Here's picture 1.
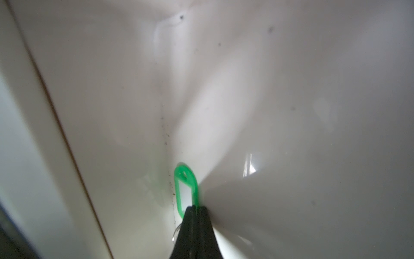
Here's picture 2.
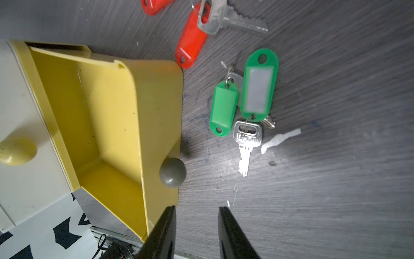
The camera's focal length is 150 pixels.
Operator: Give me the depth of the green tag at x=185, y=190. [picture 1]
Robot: 10.6 centimetres
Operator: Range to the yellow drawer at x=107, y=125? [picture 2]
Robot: 24.7 centimetres
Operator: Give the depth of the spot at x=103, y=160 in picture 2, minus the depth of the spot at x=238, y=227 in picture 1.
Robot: 21.4 centimetres
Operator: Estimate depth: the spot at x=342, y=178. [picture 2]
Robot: 10.2 centimetres
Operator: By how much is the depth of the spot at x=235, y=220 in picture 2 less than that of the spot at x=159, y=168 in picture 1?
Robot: 2.4 centimetres
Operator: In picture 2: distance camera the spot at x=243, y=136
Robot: 13.0 centimetres
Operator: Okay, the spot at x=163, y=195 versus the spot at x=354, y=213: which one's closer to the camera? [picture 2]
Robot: the spot at x=354, y=213
